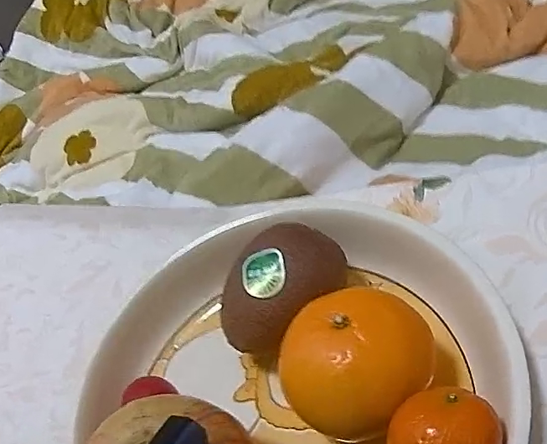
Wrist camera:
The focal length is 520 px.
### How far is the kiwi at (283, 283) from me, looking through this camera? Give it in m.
0.206 metres

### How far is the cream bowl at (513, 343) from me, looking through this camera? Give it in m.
0.163 metres

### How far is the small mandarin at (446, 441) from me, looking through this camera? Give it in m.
0.136 metres

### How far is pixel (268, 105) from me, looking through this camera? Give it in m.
0.720 metres

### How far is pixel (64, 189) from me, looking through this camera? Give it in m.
0.824 metres

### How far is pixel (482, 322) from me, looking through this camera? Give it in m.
0.180 metres

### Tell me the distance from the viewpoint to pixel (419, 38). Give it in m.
0.649 metres

